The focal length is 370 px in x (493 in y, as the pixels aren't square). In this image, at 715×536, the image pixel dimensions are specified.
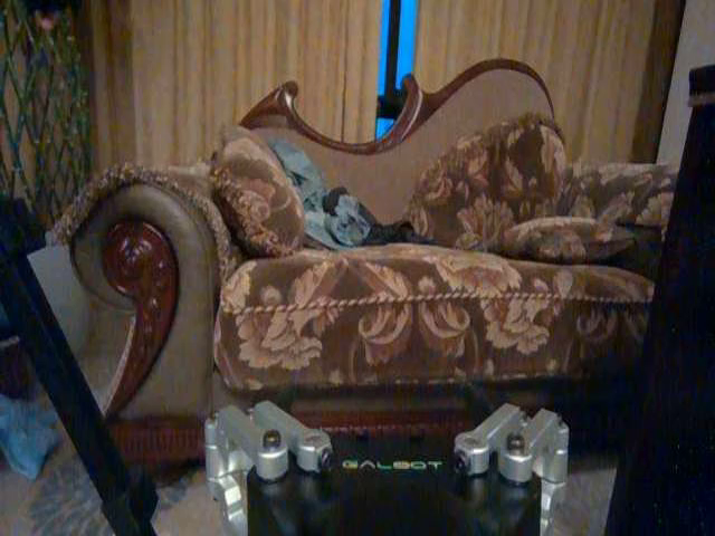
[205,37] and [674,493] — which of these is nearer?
[674,493]

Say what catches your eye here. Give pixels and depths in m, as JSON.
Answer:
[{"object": "sofa", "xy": [423, 314], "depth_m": 0.894}]

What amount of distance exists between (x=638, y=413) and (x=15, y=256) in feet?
3.067

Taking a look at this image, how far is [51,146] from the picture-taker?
1.574m

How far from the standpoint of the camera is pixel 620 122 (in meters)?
2.739

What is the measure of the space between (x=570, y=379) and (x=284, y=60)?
6.251ft

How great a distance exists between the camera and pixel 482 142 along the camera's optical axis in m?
1.590

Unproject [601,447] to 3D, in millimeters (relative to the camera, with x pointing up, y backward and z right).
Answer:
(-418, -1139, 756)

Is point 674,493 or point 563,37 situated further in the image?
point 563,37

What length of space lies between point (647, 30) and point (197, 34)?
10.138 feet

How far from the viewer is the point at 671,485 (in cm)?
64.3

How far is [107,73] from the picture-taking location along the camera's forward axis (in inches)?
77.47

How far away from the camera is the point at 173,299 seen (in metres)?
0.846

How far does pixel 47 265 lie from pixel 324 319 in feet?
3.659

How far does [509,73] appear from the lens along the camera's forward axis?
1862 mm

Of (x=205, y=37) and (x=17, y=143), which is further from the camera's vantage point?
(x=205, y=37)

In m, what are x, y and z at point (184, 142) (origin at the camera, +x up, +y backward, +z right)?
(0.561, -2.086, -1.029)

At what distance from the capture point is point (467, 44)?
7.572 feet
